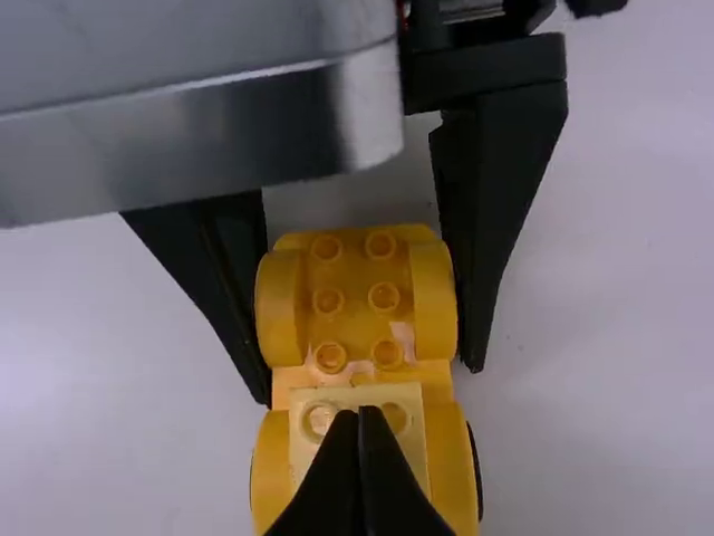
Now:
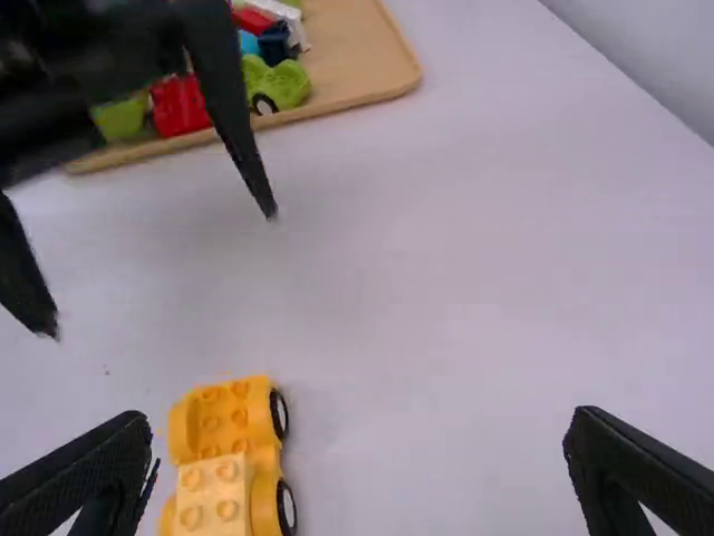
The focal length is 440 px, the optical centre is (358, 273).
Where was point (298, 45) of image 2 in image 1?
out of view
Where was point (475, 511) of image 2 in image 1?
out of view
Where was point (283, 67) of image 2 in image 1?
out of view
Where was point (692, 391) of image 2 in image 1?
out of view
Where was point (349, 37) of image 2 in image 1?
out of view
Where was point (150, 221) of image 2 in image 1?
out of view
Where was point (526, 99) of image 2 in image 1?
out of view
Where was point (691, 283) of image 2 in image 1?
out of view
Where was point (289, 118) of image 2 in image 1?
out of view
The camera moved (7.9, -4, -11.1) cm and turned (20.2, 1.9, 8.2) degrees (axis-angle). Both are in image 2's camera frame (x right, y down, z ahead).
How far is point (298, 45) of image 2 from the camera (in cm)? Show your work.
Match in image 1: out of view, so can't triangulate
Estimated depth ≈ 49.0 cm
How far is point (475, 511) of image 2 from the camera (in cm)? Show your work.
Match in image 1: out of view, so can't triangulate
Estimated depth ≈ 21.3 cm
